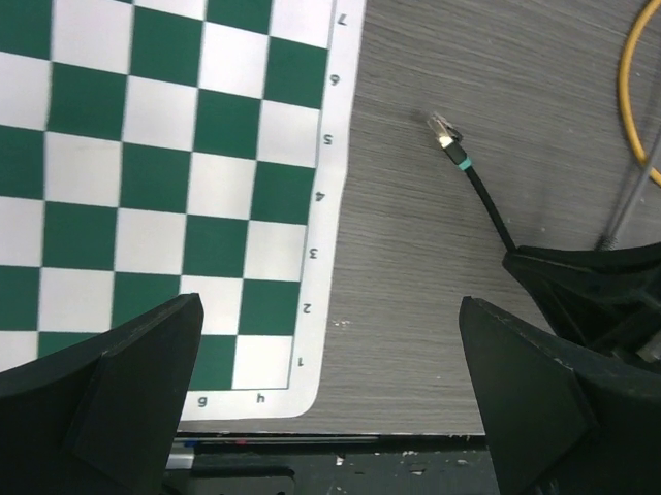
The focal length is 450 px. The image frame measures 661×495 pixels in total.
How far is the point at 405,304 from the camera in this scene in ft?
1.05

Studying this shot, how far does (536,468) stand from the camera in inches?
3.61

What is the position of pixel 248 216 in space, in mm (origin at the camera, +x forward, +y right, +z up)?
(275, -50, 19)

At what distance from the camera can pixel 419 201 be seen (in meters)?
0.31

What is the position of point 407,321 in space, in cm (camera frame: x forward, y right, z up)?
(32.2, 5.6, -5.3)

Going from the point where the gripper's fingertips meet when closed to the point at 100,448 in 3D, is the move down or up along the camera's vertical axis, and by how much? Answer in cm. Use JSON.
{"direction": "down", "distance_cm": 2.0}

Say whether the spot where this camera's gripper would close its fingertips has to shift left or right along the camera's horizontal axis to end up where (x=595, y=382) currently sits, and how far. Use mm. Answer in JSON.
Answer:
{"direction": "right", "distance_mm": 45}

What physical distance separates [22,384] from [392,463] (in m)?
0.32

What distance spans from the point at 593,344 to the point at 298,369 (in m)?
0.18

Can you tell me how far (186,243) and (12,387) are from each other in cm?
20.1

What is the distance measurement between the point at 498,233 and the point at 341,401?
17.0 centimetres

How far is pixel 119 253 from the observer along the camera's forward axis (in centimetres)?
25.7

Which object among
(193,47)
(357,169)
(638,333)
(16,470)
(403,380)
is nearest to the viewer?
(16,470)

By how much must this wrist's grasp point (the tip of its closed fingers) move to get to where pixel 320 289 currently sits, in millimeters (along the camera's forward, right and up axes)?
(148, -6, -9)

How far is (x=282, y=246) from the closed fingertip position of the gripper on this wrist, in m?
0.14

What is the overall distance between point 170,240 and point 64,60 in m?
0.11

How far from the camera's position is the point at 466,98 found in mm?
307

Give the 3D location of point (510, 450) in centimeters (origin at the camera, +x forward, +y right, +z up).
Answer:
(10.5, 4.3, -4.9)

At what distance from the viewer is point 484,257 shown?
333mm

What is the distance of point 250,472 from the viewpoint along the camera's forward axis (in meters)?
0.30

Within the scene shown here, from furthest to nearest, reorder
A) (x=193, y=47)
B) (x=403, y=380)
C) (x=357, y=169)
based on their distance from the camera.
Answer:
1. (x=403, y=380)
2. (x=357, y=169)
3. (x=193, y=47)

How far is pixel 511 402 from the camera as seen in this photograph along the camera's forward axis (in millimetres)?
105

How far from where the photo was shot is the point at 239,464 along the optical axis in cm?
30.0

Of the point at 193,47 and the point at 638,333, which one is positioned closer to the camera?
the point at 638,333

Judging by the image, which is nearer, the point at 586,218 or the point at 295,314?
the point at 295,314

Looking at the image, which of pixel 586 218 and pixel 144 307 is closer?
pixel 144 307

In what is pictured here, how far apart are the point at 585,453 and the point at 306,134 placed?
0.24 metres
